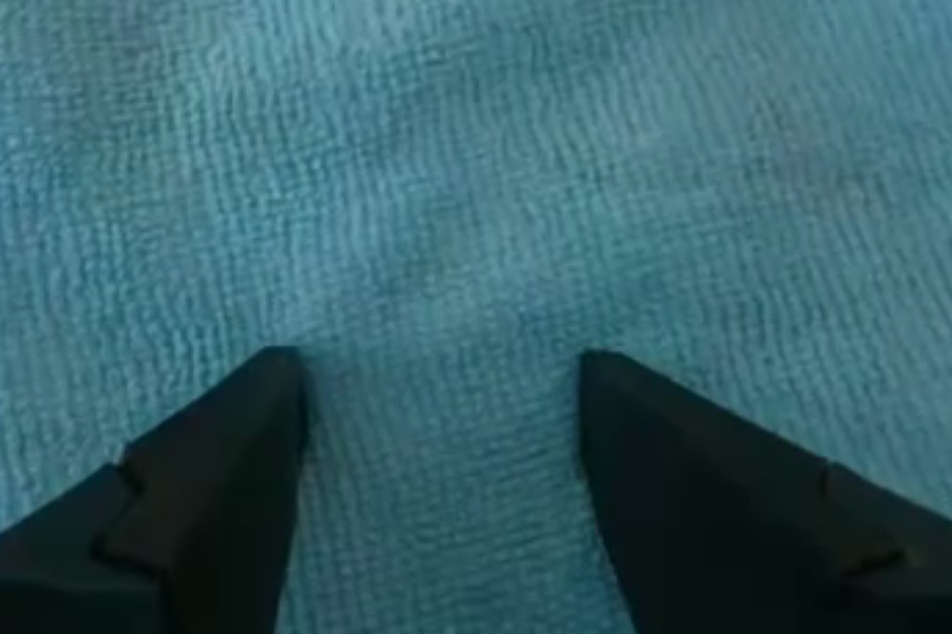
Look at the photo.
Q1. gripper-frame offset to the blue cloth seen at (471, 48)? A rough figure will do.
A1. right: 0 cm; up: 4 cm; forward: 2 cm

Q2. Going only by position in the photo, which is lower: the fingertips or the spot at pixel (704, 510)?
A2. the spot at pixel (704, 510)

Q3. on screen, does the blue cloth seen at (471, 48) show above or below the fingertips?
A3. above

